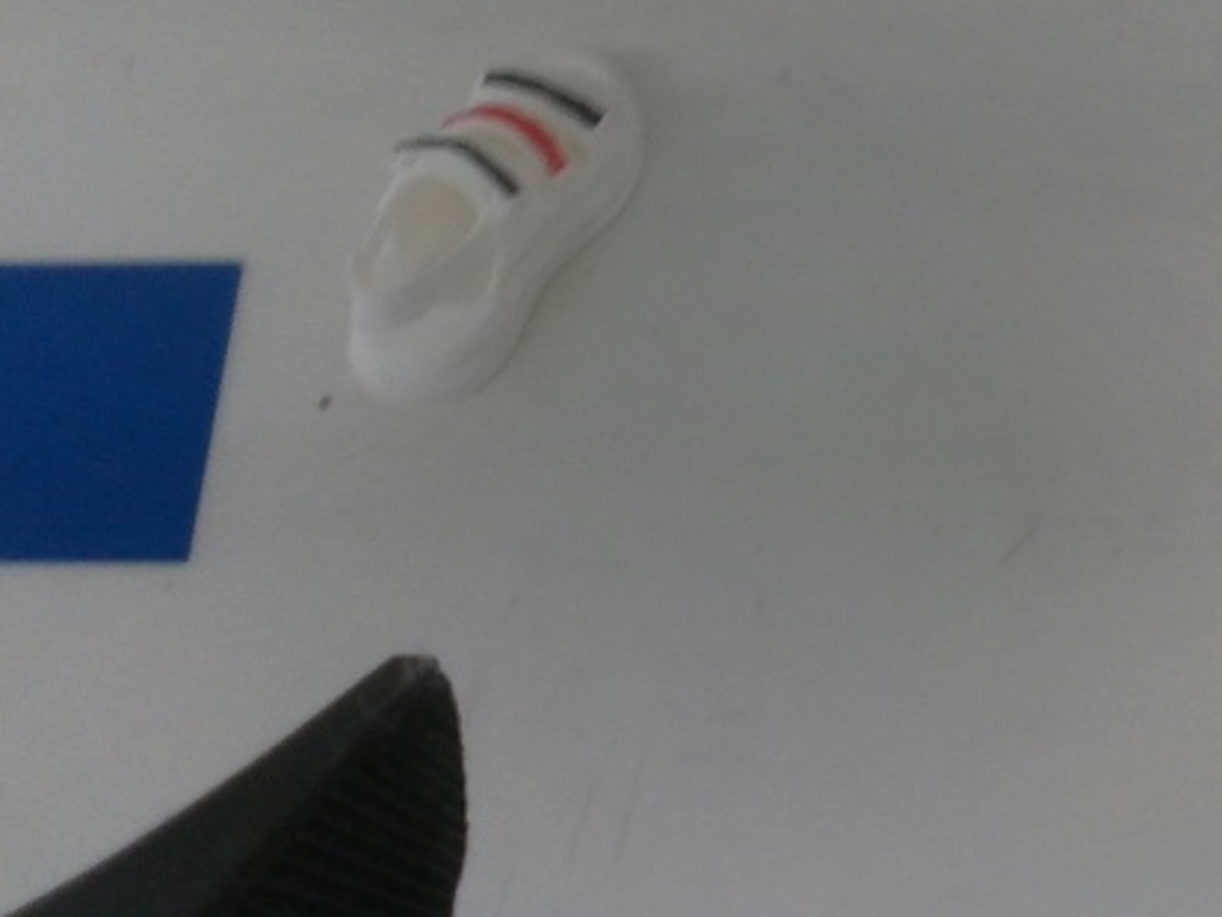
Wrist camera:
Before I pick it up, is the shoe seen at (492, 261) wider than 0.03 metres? Yes
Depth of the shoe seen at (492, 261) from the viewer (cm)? 41.8
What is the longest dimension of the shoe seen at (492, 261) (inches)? 5.5
